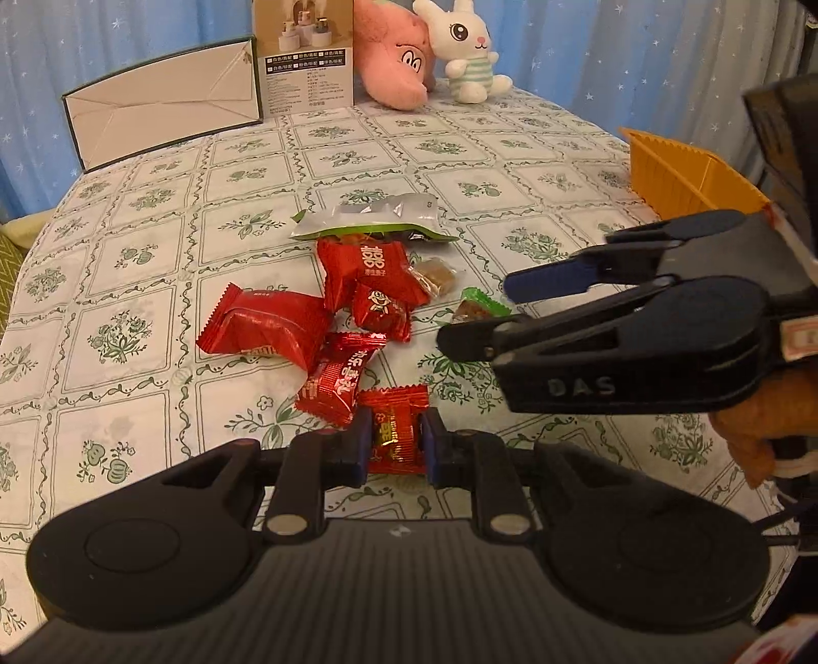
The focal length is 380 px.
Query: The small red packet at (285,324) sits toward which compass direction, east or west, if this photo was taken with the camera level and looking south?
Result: east
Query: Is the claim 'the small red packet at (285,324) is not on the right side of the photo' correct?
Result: yes
